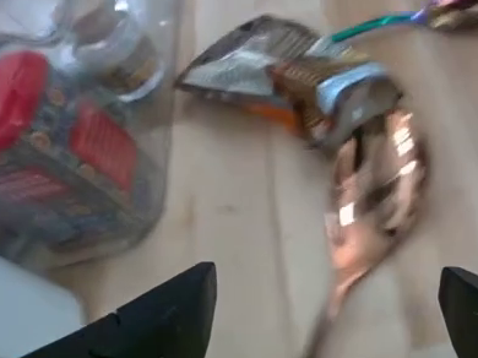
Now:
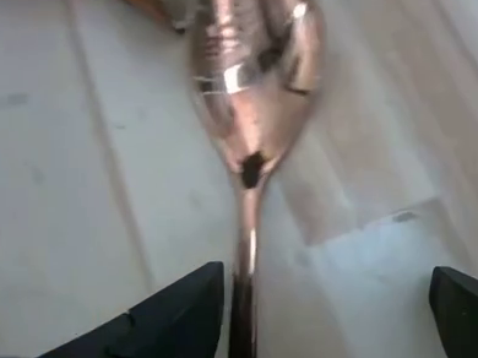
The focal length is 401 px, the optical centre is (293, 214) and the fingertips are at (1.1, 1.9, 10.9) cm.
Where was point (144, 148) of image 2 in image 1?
[302, 253]
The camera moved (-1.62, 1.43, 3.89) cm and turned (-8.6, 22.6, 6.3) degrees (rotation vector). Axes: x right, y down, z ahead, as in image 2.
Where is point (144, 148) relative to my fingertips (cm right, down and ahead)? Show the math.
Match in image 1: (302, 253)
Lens distortion: small
Without the rotation = (302, 253) rotated by (8.6, -22.6, -6.3) degrees = (138, 201)
Shift in y = 201 - 148 = 53 px
Pixels from centre = 201 - 214 = -13 px
Depth = (focal length * move down - pixels from centre * move ahead) / shift = (401 * 1.43 - (-13) * 3.89) / 53 = (573.43 - (-50.57)) / 53 = 624 / 53 = 11.8 cm
Right of the camera = (x - centre x) * depth / focal length = (144 - 293) * 11.8 / 401 = -4.4 cm
Down from the camera = (y - centre y) * depth / focal length = (148 - 214) * 11.8 / 401 = -1.9 cm
Offset = (right, down, depth) - fingertips = (-4.4, -1.9, 11.8) - (1.1, 1.9, 10.9) = (-5.5, -3.8, 0.9) cm
Between the fingers? no
